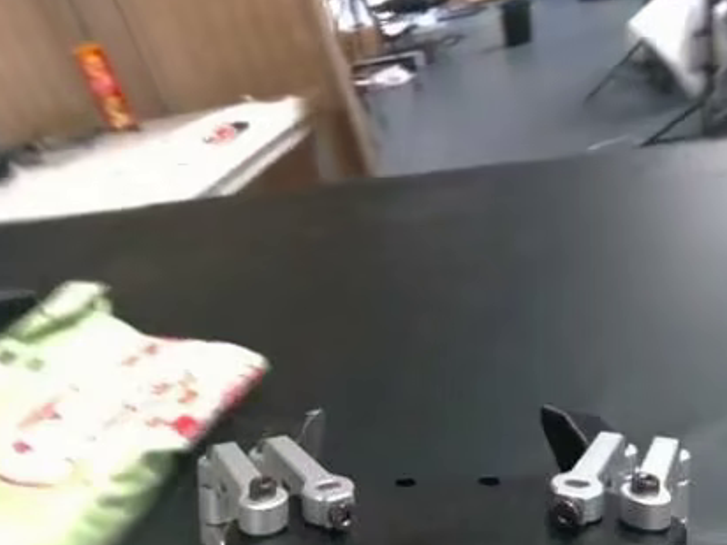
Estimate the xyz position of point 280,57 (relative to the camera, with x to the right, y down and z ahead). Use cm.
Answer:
(-20.7, -54.6, 149.9)

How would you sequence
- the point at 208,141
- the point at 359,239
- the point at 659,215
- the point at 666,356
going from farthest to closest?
the point at 208,141
the point at 359,239
the point at 659,215
the point at 666,356

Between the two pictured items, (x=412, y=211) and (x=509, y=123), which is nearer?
(x=412, y=211)

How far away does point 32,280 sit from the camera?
2.382 feet

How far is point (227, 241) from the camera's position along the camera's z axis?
2.136ft

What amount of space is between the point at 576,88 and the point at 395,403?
3.565 meters

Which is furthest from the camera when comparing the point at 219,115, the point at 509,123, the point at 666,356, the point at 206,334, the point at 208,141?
the point at 509,123

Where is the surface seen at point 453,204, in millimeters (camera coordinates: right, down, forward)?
(89, -66, 564)

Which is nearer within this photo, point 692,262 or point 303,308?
point 692,262

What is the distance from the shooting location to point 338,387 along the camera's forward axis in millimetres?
383

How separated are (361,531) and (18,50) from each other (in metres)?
1.986

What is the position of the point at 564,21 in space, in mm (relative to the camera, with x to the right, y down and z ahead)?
(1832, -2282, 5182)

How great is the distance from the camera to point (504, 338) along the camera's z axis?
37.3 centimetres

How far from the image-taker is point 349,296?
0.478 m

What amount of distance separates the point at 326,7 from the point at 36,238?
617mm

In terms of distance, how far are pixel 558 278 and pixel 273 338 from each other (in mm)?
221

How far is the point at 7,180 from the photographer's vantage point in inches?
52.76

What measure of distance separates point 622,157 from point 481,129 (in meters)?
2.871

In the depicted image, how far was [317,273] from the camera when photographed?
528mm

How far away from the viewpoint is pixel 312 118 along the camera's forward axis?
1.247 m

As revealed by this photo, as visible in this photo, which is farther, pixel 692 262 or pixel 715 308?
pixel 692 262

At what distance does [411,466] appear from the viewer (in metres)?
0.305

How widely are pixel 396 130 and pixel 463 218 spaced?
3.323m
